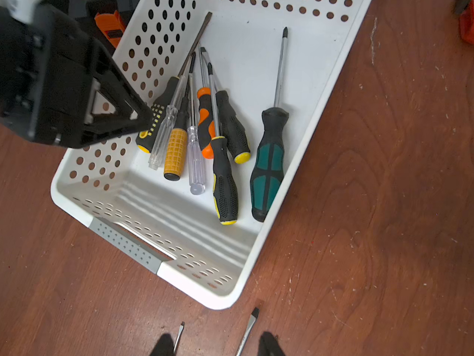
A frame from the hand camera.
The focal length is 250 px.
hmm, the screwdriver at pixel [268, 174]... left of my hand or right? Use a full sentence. For alignment with the screwdriver at pixel [268, 174], the direction of travel is right.
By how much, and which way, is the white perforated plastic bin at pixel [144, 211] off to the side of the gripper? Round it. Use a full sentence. The side offset from the fingertips to the white perforated plastic bin at pixel [144, 211] works out to 9 cm to the left.
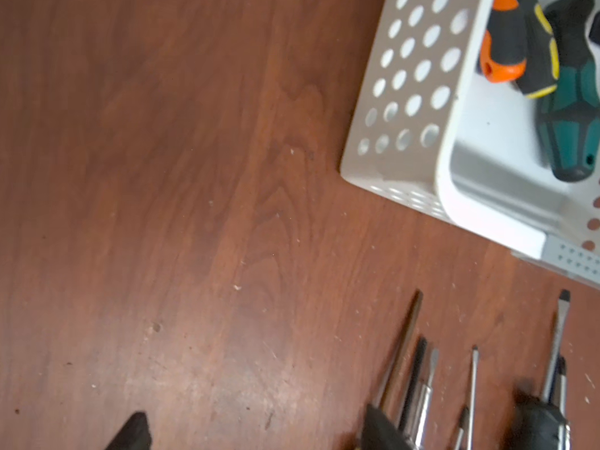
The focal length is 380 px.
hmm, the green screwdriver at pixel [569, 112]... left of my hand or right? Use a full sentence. For alignment with the green screwdriver at pixel [569, 112], the direction of travel is right.
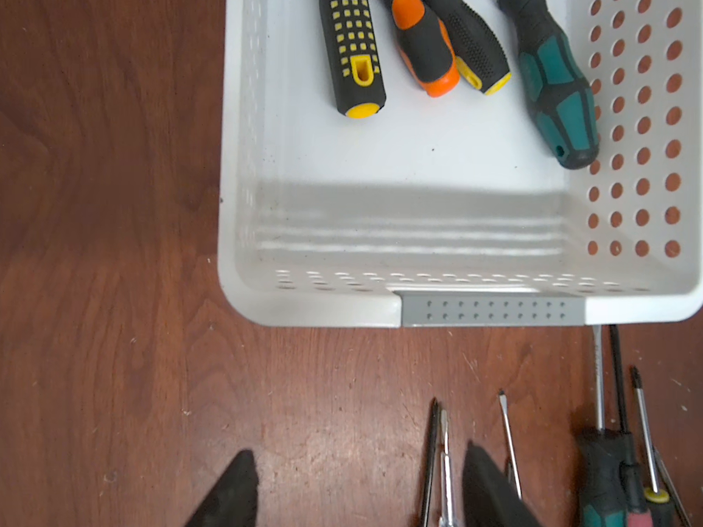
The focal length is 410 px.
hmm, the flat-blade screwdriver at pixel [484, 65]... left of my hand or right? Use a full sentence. For alignment with the flat-blade screwdriver at pixel [484, 65], the direction of travel is right.
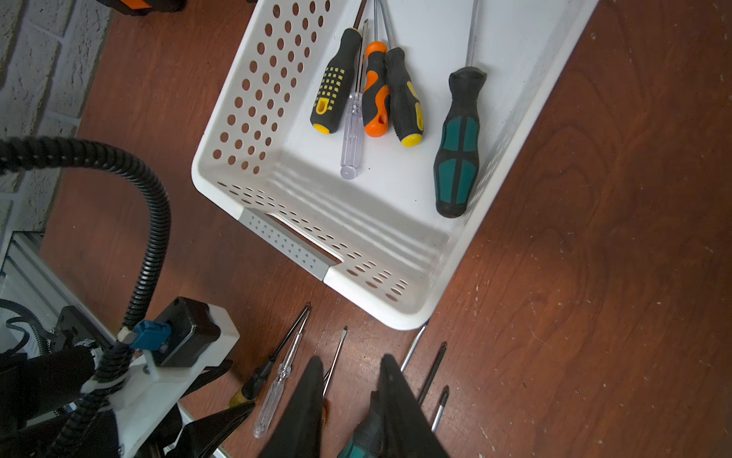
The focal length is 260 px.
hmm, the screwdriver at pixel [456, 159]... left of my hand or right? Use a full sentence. For alignment with the screwdriver at pixel [456, 159], the direction of travel is right.
